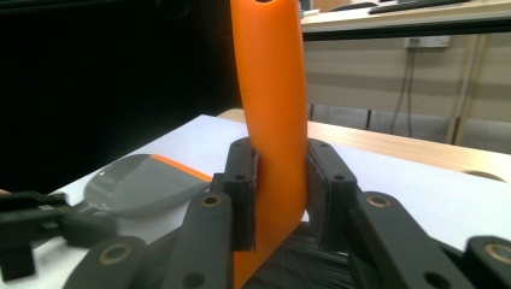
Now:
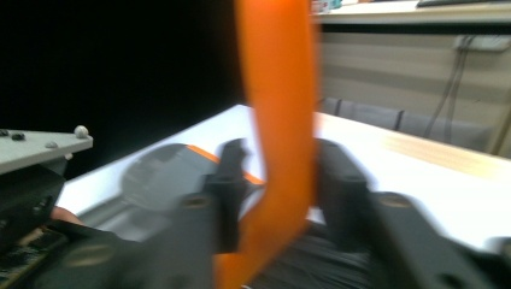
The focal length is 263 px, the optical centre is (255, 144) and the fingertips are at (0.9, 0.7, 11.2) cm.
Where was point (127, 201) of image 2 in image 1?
[90, 207]
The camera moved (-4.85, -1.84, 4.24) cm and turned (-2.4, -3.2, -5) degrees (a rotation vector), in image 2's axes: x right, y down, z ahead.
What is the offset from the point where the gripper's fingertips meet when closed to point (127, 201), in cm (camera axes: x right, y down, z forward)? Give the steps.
In image 1: (90, 207)
Lens distortion: small
Without the rotation = (90, 207) rotated by (2.4, 3.2, 5) degrees = (107, 180)
Shift in y = 180 - 201 = -21 px
Pixels from centre = 180 - 144 = 36 px
Depth = (focal length · move down - pixels from centre · move ahead) / shift = (263 · (-1.84) - 36 · 4.24) / (-21) = (-483.92 - 152.64) / (-21) = -636.56 / (-21) = 30.3 cm
Right of the camera ≈ -14.9 cm
Down from the camera ≈ 6.7 cm
From the fingertips = (right, down, depth) - fingertips = (-14.9, 6.7, 30.3) - (0.9, 0.7, 11.2) = (-15.8, 6.0, 19.1) cm
Between the fingers? no
